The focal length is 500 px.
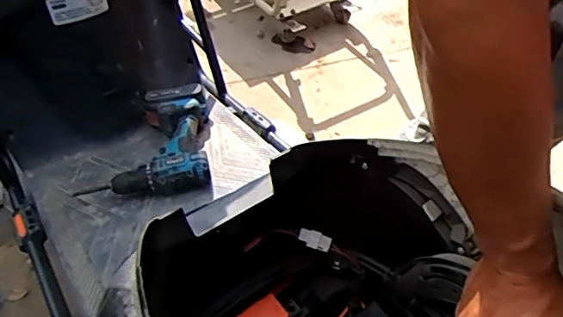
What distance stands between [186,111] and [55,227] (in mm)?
303

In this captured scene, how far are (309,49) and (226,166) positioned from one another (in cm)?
100.3

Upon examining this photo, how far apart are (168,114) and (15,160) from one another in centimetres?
33.6

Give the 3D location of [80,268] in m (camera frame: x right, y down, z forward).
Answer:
(-0.302, 0.165, 0.748)

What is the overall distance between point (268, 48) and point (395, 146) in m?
1.393

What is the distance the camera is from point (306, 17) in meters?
1.762

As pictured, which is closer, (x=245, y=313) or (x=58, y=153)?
(x=245, y=313)

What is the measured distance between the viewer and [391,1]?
6.964 feet

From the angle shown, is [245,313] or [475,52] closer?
[475,52]

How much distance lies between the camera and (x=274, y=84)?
1677 millimetres

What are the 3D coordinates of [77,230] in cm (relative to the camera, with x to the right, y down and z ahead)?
(-33.4, 11.7, 81.1)

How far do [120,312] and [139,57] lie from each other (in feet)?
2.218

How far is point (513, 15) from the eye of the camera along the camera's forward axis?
0.233m

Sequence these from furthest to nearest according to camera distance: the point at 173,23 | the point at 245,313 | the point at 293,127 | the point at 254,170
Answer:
the point at 293,127
the point at 173,23
the point at 254,170
the point at 245,313

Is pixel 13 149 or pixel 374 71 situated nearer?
pixel 13 149

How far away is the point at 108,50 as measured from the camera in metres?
0.918

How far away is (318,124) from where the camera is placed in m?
1.523

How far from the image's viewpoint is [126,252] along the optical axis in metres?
0.766

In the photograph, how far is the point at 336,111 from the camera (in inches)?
61.40

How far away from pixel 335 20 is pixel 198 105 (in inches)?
42.78

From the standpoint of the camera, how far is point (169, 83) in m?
1.033

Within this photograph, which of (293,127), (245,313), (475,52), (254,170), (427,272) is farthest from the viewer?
(293,127)

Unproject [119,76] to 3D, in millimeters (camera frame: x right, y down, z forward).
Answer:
(-310, -157, 950)
